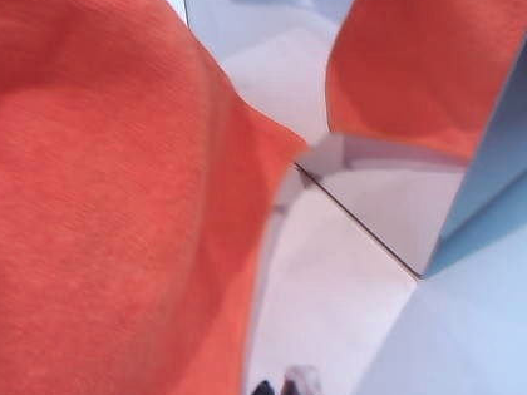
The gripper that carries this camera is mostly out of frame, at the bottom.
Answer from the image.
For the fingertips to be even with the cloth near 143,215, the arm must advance 12.7 cm.
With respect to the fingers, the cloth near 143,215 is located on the left.
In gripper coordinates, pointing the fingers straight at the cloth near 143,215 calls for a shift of 7.2 cm left and 5.7 cm down.
